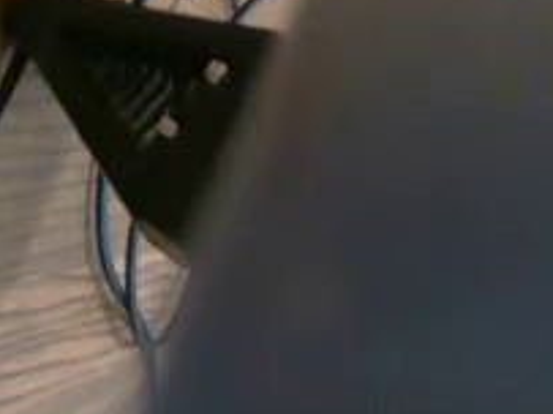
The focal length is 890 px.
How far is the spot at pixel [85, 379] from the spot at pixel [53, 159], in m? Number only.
0.122
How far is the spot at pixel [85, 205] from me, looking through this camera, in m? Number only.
0.366
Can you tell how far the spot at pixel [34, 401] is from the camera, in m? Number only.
0.363
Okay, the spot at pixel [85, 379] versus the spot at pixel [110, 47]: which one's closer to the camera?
spot at pixel [110, 47]
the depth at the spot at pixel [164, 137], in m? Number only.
0.251
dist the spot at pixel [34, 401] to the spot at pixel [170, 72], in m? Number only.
0.162
